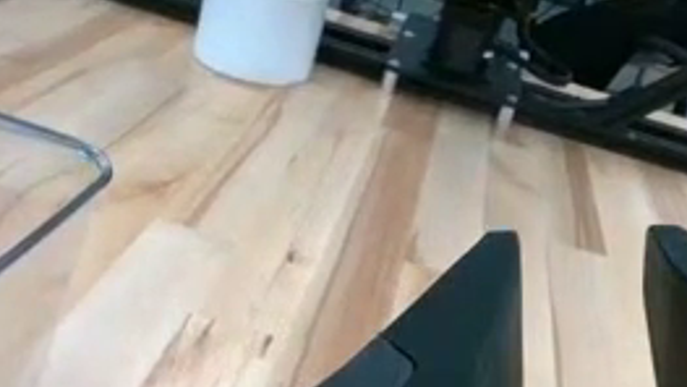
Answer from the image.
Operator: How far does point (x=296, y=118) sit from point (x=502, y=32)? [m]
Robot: 0.246 m
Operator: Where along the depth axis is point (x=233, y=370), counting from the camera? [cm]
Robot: 38.1 cm from the camera.
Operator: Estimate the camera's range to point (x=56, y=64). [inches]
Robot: It's about 24.5 in away.
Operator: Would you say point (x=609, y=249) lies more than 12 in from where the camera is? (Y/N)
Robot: Y
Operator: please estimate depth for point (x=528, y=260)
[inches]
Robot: Point (x=528, y=260) sits about 20.7 in away.
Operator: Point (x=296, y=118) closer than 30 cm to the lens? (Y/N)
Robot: N
